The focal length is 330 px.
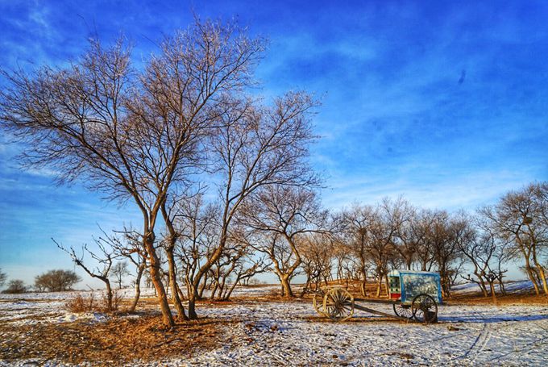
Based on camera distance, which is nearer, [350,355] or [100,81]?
[350,355]

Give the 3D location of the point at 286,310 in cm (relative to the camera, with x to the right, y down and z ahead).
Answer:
(61, 623, 1620)

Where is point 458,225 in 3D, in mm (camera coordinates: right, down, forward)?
(20547, 4656, 36812)

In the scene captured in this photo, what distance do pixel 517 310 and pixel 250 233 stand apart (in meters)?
17.3

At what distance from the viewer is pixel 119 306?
56.3ft

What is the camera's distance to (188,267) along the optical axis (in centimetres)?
1769

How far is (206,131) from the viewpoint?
1262 centimetres

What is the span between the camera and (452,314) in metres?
17.5

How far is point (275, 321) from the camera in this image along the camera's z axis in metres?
12.6

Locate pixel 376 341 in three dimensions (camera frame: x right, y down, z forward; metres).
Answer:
(3.14, 4.83, 10.12)

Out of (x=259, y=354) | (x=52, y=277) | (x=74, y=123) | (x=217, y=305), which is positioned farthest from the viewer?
(x=52, y=277)

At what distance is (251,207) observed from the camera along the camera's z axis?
76.6ft

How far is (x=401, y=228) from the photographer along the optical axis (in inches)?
1433

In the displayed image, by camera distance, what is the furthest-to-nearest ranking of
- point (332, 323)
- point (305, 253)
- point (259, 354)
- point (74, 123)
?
1. point (305, 253)
2. point (332, 323)
3. point (74, 123)
4. point (259, 354)

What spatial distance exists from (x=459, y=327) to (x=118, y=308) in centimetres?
1451

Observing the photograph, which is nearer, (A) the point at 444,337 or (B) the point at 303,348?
(B) the point at 303,348

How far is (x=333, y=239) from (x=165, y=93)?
46.3 ft

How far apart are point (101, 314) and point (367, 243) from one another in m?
26.3

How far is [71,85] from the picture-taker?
402 inches

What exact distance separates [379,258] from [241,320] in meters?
20.2

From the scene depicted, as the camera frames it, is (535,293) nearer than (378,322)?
No

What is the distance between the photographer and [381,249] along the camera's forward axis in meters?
29.8

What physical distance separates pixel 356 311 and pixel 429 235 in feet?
73.0
